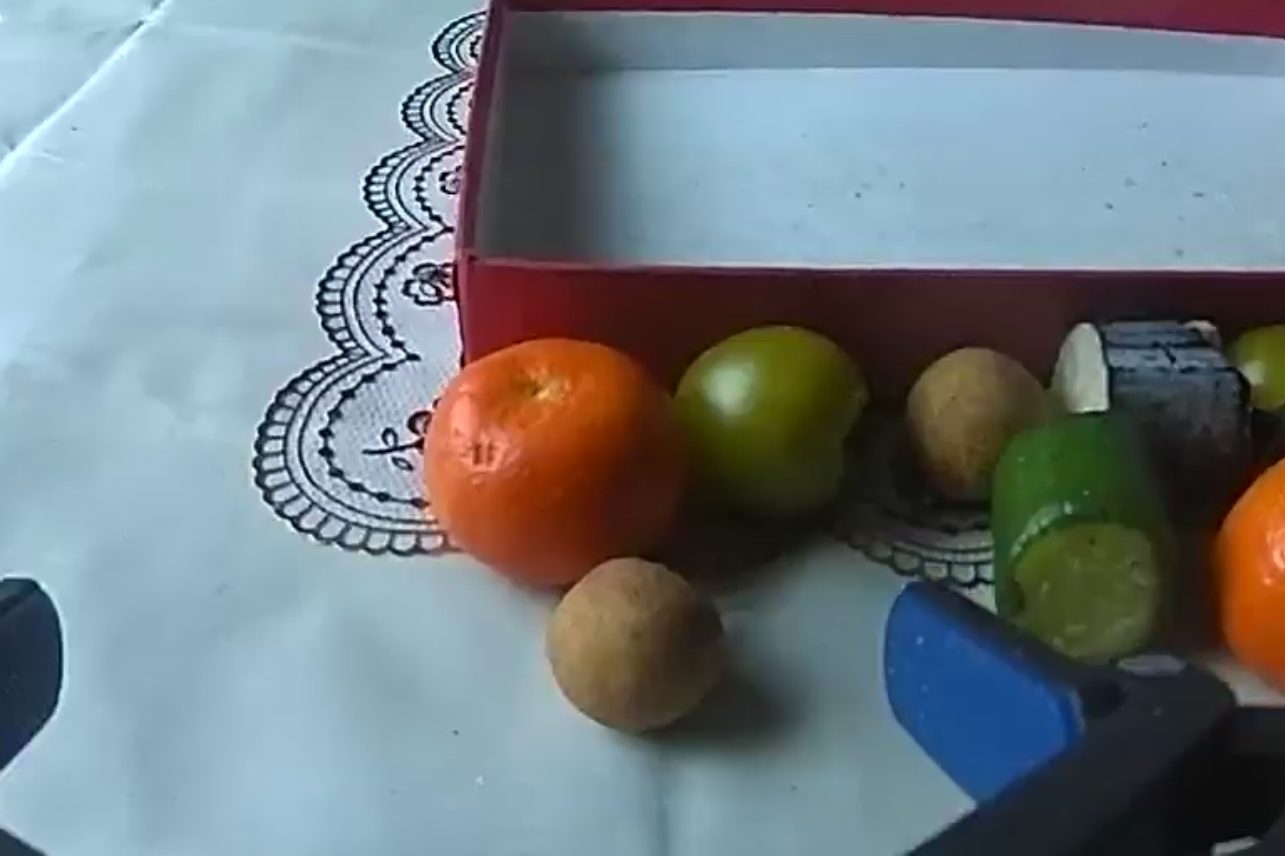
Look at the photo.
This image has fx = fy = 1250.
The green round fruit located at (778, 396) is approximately 3.1 centimeters in width.
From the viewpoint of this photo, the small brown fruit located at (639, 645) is 17.6 centimeters away.
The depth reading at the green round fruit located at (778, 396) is 21.0 centimeters.
